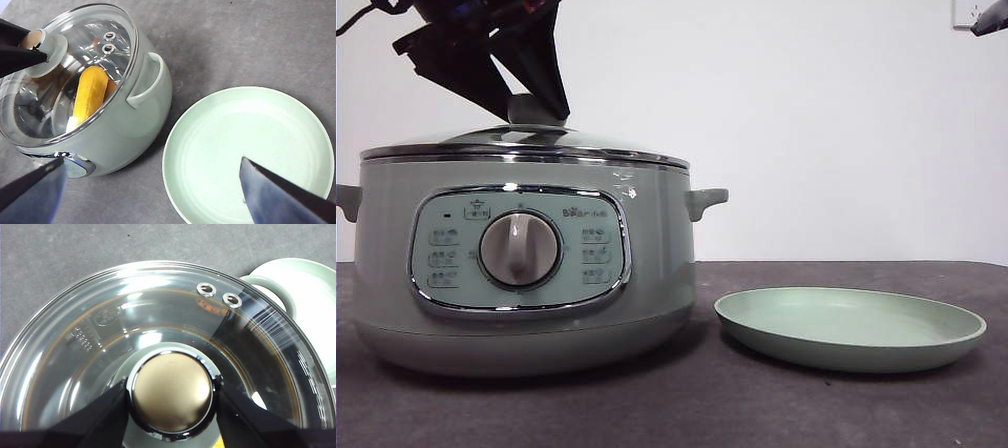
Which way is the corn located at (90,92), left or right of the gripper jaws?
Answer: left
What's the remaining forward stroke to the corn located at (90,92)?
Answer: around 28.5 cm
